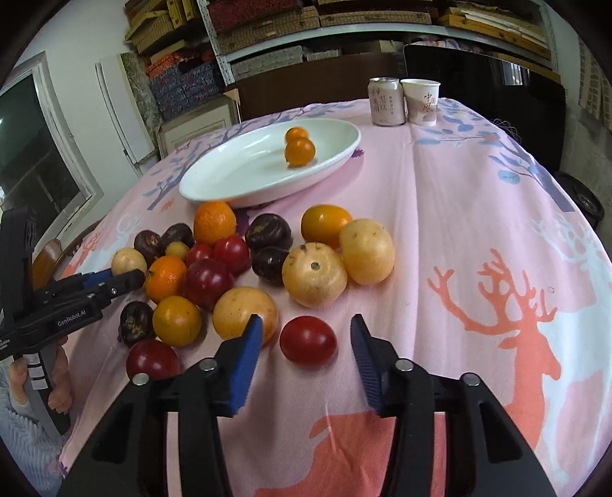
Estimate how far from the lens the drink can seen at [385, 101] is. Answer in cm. It's 32.1cm away.
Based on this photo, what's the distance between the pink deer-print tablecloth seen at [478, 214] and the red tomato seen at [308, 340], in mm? Straight line: 178mm.
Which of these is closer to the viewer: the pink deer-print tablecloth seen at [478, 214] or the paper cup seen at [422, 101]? The pink deer-print tablecloth is nearer.
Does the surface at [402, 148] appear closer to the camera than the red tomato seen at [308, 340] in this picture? no
